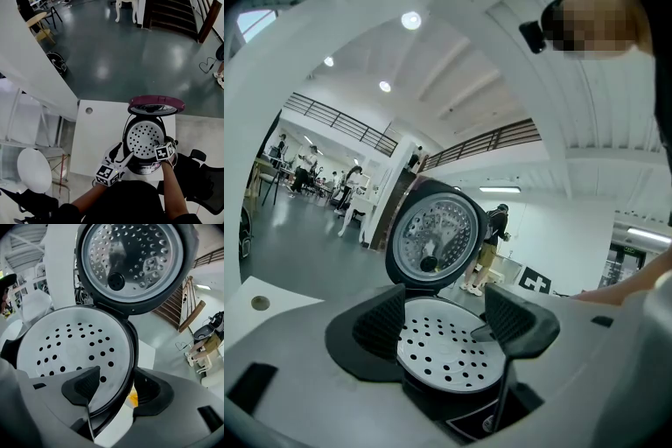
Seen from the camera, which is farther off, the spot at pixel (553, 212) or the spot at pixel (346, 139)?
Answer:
the spot at pixel (346, 139)
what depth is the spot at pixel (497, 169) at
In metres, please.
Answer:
2.64 m
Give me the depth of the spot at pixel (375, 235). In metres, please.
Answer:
2.07 m
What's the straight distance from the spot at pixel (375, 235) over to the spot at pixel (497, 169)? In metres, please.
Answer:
2.77 m
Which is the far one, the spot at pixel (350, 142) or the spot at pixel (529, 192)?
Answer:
the spot at pixel (350, 142)
